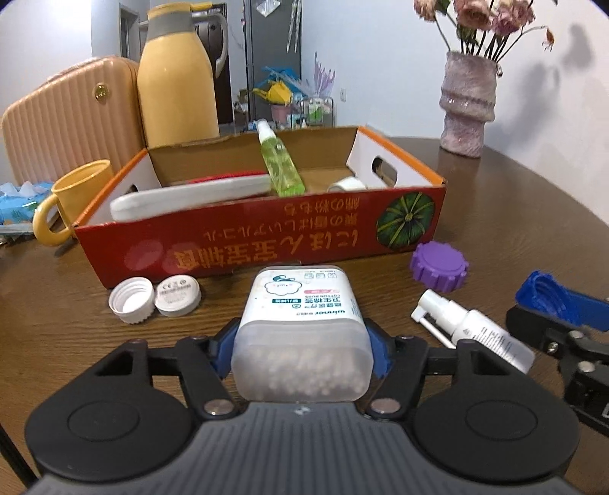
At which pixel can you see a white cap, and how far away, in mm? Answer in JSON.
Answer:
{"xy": [178, 296], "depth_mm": 206}

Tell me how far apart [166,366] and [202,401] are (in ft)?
0.118

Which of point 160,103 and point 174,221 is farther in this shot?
point 160,103

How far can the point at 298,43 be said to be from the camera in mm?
2327

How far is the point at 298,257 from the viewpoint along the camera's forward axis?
9.48 inches

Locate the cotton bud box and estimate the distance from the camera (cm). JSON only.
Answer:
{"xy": [301, 301], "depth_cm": 13.8}

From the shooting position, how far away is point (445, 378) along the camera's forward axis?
0.152 m

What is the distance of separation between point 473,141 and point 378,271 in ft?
1.639

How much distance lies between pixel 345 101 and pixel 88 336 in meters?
1.904

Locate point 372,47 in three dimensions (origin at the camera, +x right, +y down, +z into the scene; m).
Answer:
(0.367, -1.097, 1.186)

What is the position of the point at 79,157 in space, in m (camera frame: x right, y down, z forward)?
(-0.394, -0.169, 0.364)

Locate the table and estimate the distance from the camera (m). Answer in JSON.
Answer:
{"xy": [514, 213], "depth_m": 0.336}

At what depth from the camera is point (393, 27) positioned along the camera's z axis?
0.957 meters

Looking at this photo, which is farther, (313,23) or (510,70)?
(313,23)

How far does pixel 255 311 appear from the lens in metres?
0.130

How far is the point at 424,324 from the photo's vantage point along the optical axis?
188 millimetres

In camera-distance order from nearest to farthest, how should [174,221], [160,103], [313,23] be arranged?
[174,221]
[160,103]
[313,23]

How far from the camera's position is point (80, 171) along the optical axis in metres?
0.311

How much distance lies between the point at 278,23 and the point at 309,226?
9.866 ft

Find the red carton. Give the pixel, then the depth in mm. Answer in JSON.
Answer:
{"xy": [259, 244], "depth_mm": 223}

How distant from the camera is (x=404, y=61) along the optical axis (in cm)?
98.8
